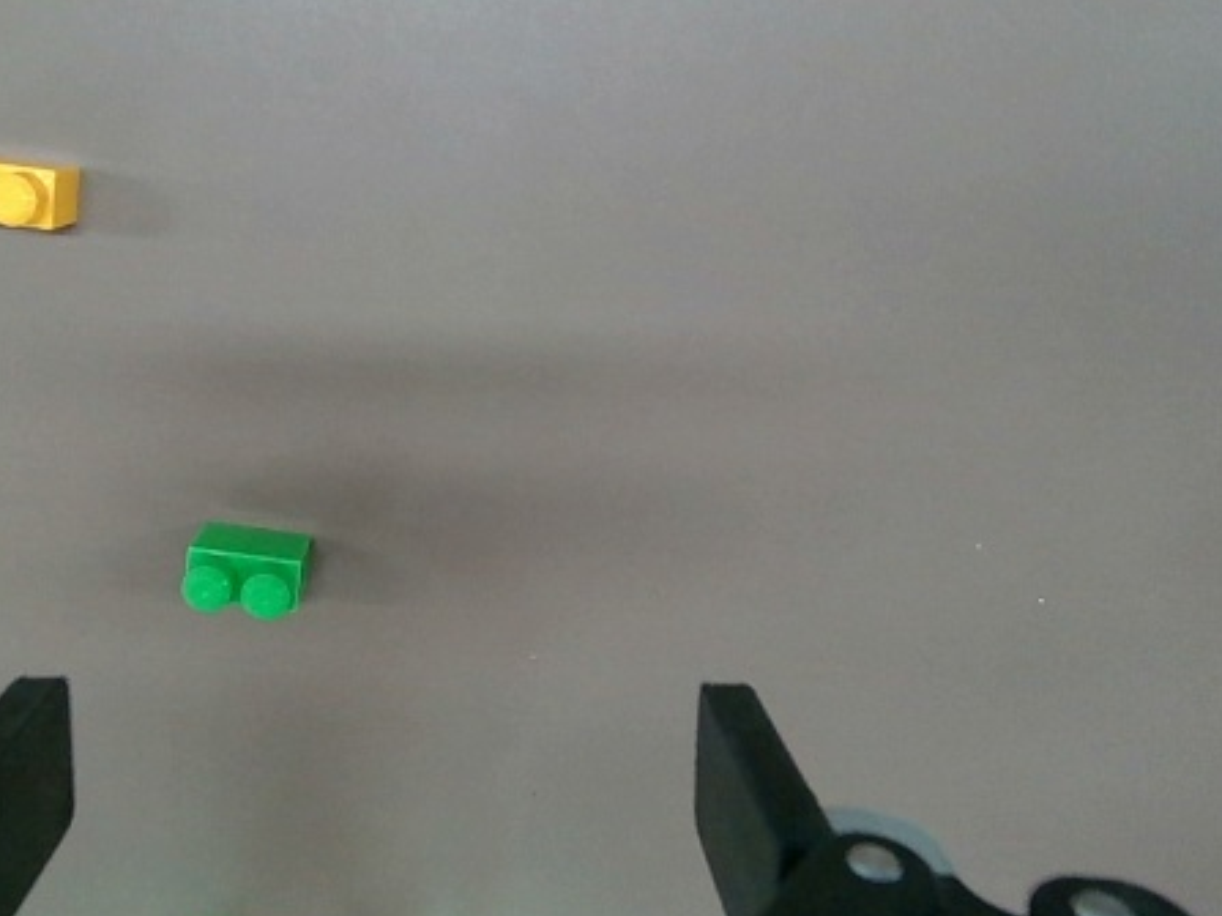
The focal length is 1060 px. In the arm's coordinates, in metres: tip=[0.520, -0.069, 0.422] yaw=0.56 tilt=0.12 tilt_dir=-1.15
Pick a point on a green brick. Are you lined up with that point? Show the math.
Green brick: at (250, 570)
Where the gripper would land: (450, 252)
Gap right in the image ≈ -0.113 m
Gap up in the image ≈ -0.167 m
Image right, in the arm's axes = (cos(yaw), sin(yaw)) = (cos(0.56), sin(0.56)) = (0.847, 0.531)
Image up, in the arm's axes = (-sin(yaw), cos(yaw)) = (-0.531, 0.847)
Move = gap right × image right + gap up × image up = -0.113 × (0.847, 0.531) + (-0.167) × (-0.531, 0.847) = (-0.007, -0.201) m
New position = tip + move = (0.520, -0.069) + (-0.007, -0.201) = (0.513, -0.270) m
Distance to move = √((-0.007)² + (-0.201)²) = 0.201 m
Lined up (within 0.02 m)? 0.201 ≥ 0.02, so no
